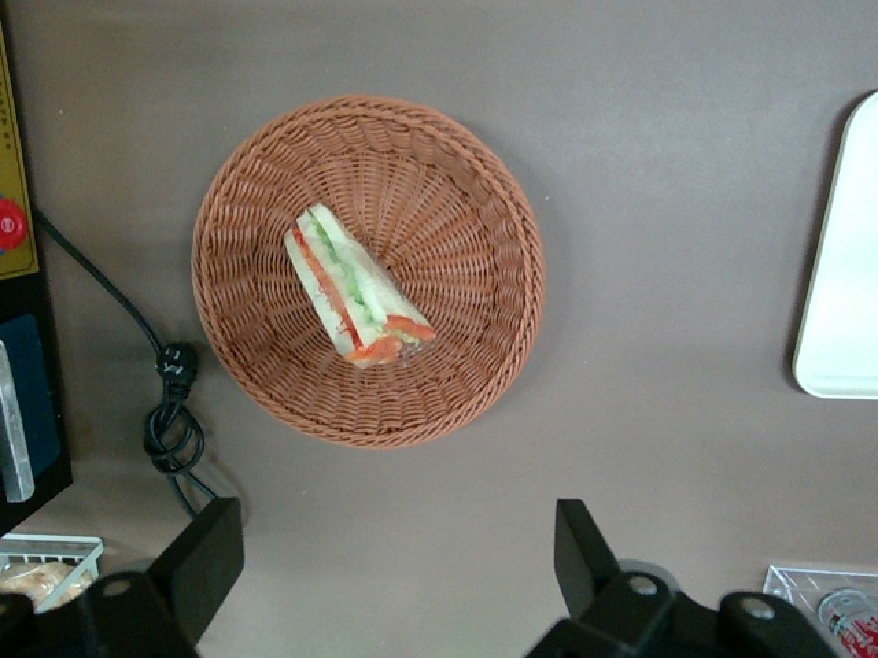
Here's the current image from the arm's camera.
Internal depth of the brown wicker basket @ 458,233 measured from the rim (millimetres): 44 mm
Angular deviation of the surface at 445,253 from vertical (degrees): 89 degrees
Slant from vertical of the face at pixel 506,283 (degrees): 33 degrees
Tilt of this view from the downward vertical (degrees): 16 degrees
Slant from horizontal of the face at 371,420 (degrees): 61 degrees
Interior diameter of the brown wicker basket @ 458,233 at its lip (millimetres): 274 mm
